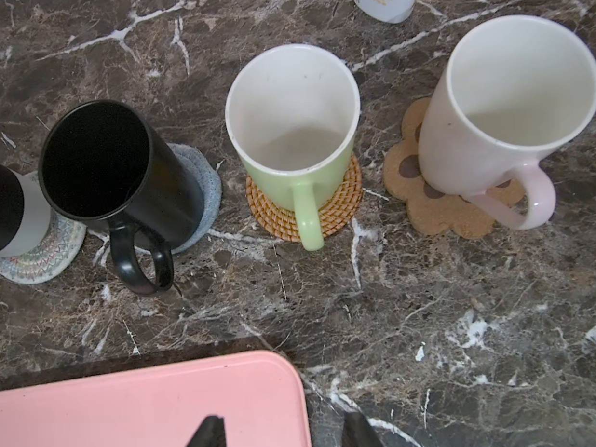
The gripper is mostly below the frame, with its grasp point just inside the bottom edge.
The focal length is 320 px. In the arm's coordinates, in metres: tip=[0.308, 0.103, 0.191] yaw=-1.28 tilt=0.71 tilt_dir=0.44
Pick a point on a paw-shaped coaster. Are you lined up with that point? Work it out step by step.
Paw-shaped coaster: pixel (437, 211)
Going straight down, the gripper lands at: (312, 368)
Error right in the image ≈ 0.109 m
Error up in the image ≈ 0.121 m
Image right, in the arm's axes = (cos(yaw), sin(yaw)) = (cos(-1.28), sin(-1.28)) = (0.287, -0.958)
Image up, in the arm's axes = (-sin(yaw), cos(yaw)) = (0.958, 0.287)
Move = error right × image right + error up × image up = 0.109 × (0.287, -0.958) + 0.121 × (0.958, 0.287) = (0.147, -0.070) m
Target = tip + move = (0.308, 0.103) + (0.147, -0.070) = (0.455, 0.033) m
Distance to move = √(0.147² + (-0.070)²) = 0.163 m
Lined up (within 0.02 m)? 0.163 ≥ 0.02, so no
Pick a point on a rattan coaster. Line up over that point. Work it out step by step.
Rattan coaster: pixel (338, 211)
Going straight down, the gripper lands at: (312, 368)
Error right in the image ≈ 0.026 m
Error up in the image ≈ 0.124 m
Image right, in the arm's axes = (cos(yaw), sin(yaw)) = (cos(-1.28), sin(-1.28)) = (0.287, -0.958)
Image up, in the arm's axes = (-sin(yaw), cos(yaw)) = (0.958, 0.287)
Move = error right × image right + error up × image up = 0.026 × (0.287, -0.958) + 0.124 × (0.958, 0.287) = (0.126, 0.011) m
Target = tip + move = (0.308, 0.103) + (0.126, 0.011) = (0.434, 0.114) m
Distance to move = √(0.126² + 0.011²) = 0.126 m
Already lined up (within 0.02 m)? 0.126 ≥ 0.02, so no
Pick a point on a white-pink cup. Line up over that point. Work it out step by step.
White-pink cup: pixel (514, 101)
Going straight down, the gripper lands at: (312, 368)
Error right in the image ≈ 0.149 m
Error up in the image ≈ 0.177 m
Image right, in the arm's axes = (cos(yaw), sin(yaw)) = (cos(-1.28), sin(-1.28)) = (0.287, -0.958)
Image up, in the arm's axes = (-sin(yaw), cos(yaw)) = (0.958, 0.287)
Move = error right × image right + error up × image up = 0.149 × (0.287, -0.958) + 0.177 × (0.958, 0.287) = (0.212, -0.092) m
Target = tip + move = (0.308, 0.103) + (0.212, -0.092) = (0.520, 0.011) m
Distance to move = √(0.212² + (-0.092)²) = 0.231 m
Already lined up (within 0.02 m)? 0.231 ≥ 0.02, so no
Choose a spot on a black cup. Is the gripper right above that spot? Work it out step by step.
Black cup: pixel (116, 182)
Going straight down, the gripper lands at: (312, 368)
Error right in the image ≈ -0.168 m
Error up in the image ≈ 0.145 m
Image right, in the arm's axes = (cos(yaw), sin(yaw)) = (cos(-1.28), sin(-1.28)) = (0.287, -0.958)
Image up, in the arm's axes = (-sin(yaw), cos(yaw)) = (0.958, 0.287)
Move = error right × image right + error up × image up = -0.168 × (0.287, -0.958) + 0.145 × (0.958, 0.287) = (0.091, 0.203) m
Target = tip + move = (0.308, 0.103) + (0.091, 0.203) = (0.399, 0.306) m
Distance to move = √(0.091² + 0.203²) = 0.222 m
Lined up (within 0.02 m)? 0.222 ≥ 0.02, so no
